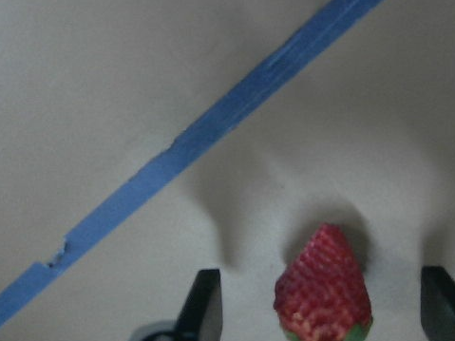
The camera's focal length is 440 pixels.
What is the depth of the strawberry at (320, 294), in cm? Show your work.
Real size ≈ 2.9 cm
Endpoints: (276, 311), (363, 278)
Size in the image = √((363 - 276)² + (311 - 278)²) = 93 px
Distance = focal length × real size / size in the image = 440 × 2.9 / 93 = 13.7 cm
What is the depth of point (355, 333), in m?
0.13
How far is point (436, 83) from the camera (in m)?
0.14
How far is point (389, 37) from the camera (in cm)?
13.3
